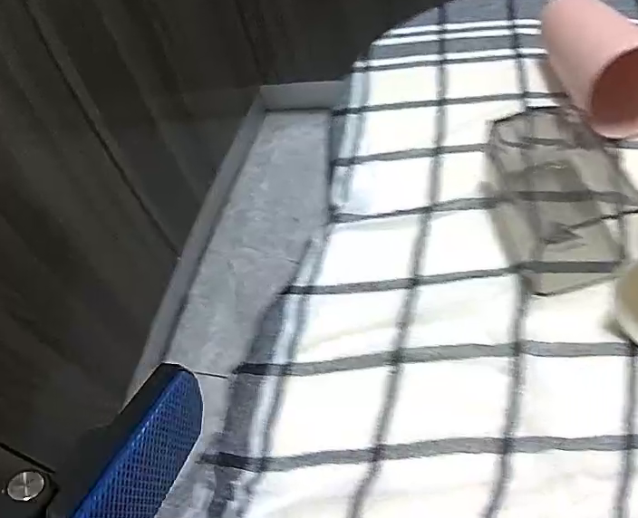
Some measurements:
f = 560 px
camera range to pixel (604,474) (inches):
8.5
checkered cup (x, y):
can't see any checkered cup
